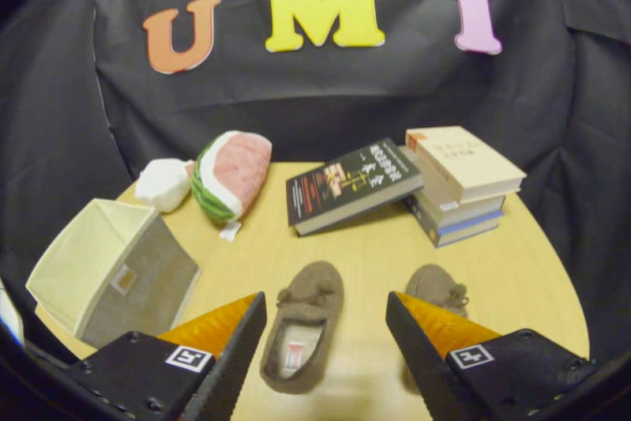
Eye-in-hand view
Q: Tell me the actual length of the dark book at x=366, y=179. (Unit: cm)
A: 27 centimetres
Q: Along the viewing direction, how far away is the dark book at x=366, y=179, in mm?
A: 495 millimetres
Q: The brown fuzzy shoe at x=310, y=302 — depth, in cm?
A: 29 centimetres
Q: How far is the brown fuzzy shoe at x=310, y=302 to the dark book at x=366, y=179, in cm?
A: 29 centimetres
